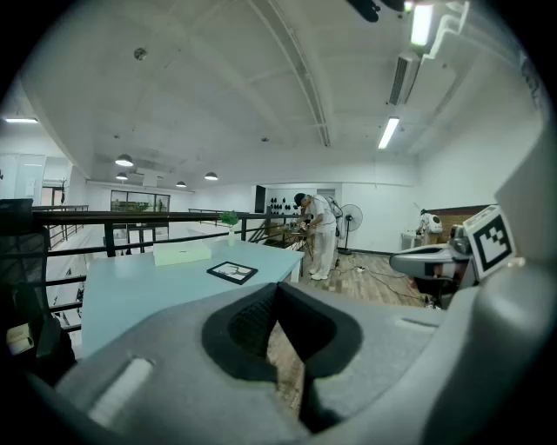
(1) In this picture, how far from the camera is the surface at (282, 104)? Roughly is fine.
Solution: 8 feet
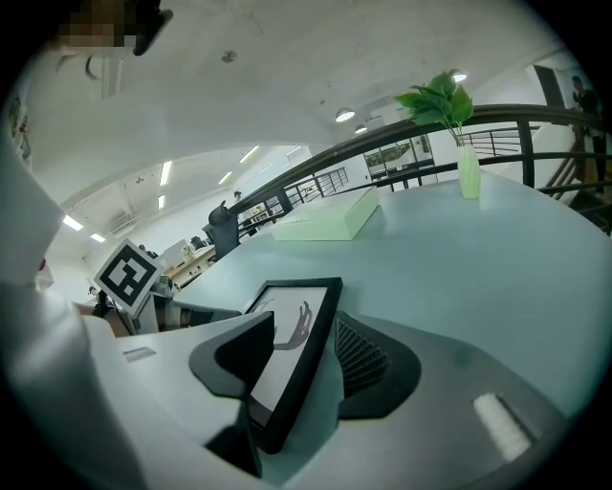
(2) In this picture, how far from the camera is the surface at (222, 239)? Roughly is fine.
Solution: 4 feet
